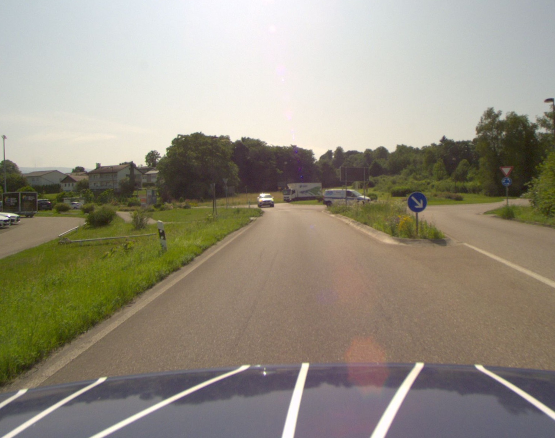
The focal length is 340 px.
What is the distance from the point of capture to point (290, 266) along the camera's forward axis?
773cm

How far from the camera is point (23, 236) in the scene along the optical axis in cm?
2385

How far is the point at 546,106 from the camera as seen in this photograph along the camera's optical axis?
23.3 metres

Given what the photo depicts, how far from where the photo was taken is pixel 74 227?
2753cm

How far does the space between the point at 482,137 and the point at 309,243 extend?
69.4 m

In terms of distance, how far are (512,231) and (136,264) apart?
14.5 metres

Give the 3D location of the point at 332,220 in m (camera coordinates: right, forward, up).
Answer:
(3.51, 20.83, -0.04)

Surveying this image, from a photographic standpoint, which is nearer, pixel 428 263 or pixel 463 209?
pixel 428 263

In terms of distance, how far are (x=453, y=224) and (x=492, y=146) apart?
2424 inches

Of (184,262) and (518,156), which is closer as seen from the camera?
(184,262)

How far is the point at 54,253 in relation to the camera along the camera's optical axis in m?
17.1

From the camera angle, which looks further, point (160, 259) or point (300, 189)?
point (300, 189)

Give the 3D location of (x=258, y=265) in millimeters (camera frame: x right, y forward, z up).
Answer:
(-395, 7960, -1060)

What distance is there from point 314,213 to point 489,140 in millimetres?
55712

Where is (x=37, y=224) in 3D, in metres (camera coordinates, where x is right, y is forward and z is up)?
(-20.03, 30.53, -0.33)

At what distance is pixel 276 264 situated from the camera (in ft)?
26.2

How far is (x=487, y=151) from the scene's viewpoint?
6604 centimetres

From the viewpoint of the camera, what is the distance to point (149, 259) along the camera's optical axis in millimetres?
8158

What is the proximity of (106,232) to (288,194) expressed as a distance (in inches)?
1629

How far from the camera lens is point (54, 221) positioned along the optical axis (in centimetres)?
3198

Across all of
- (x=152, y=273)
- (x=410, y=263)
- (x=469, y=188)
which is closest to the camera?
(x=152, y=273)

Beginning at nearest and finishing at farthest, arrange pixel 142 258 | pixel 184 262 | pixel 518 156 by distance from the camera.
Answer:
1. pixel 184 262
2. pixel 142 258
3. pixel 518 156

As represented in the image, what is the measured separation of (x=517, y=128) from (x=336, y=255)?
72483mm
